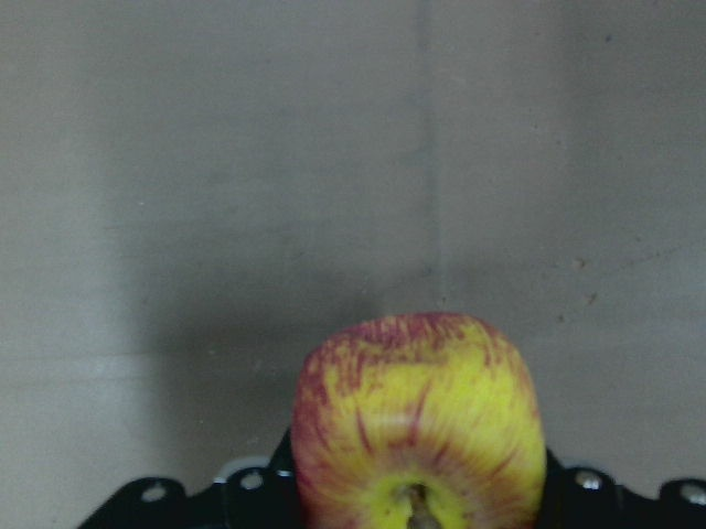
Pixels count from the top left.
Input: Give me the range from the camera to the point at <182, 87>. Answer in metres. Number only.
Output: 0.163
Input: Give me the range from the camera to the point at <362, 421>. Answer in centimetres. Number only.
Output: 10.5
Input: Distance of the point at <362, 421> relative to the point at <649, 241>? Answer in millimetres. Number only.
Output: 116
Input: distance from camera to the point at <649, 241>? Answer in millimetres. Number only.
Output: 164
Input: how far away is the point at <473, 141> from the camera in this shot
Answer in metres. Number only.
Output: 0.161
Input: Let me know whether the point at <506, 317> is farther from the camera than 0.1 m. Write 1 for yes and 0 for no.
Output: 1
